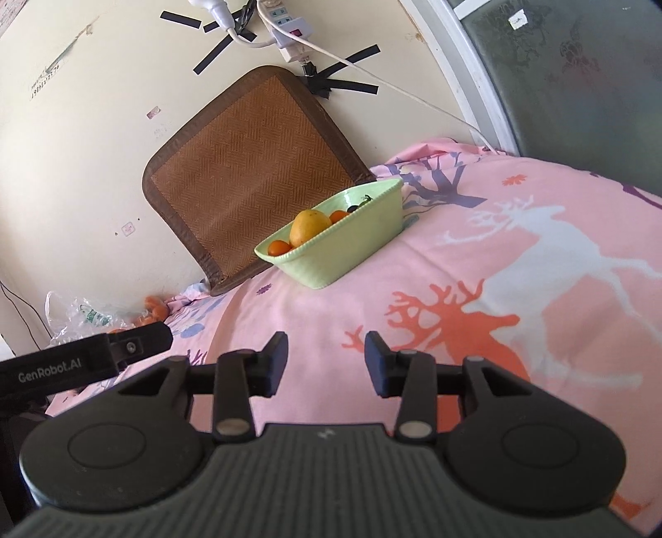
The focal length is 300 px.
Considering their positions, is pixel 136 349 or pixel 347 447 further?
pixel 136 349

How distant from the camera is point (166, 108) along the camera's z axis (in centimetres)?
51.2

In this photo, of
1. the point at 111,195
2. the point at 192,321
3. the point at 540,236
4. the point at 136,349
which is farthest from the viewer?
the point at 111,195

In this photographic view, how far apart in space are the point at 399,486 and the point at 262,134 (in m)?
0.579

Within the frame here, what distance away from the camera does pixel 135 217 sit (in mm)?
589

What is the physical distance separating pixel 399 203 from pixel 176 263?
0.515 metres

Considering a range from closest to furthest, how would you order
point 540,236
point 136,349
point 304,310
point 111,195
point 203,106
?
point 136,349
point 540,236
point 304,310
point 203,106
point 111,195

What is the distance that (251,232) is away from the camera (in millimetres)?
596

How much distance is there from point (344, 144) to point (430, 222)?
0.294 m

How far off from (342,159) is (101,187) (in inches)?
21.30

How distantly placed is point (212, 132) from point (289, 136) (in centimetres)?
14.8

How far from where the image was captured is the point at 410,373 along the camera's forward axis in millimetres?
81

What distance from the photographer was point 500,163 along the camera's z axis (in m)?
0.359

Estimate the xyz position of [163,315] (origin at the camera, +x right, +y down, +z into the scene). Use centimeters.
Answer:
(-35.7, 11.3, 62.1)

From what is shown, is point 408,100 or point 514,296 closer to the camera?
point 514,296

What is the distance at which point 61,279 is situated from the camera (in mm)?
627

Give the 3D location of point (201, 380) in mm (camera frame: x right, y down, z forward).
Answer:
(-37, 35, 85)

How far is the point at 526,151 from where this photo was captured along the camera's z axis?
1.446 ft

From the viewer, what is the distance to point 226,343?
0.324 m

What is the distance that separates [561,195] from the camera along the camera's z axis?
21.9 centimetres

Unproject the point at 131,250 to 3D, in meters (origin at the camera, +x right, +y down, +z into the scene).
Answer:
(-0.442, -0.033, 0.615)

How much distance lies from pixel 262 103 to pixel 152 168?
0.262 metres

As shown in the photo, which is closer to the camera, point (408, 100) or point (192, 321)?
point (192, 321)
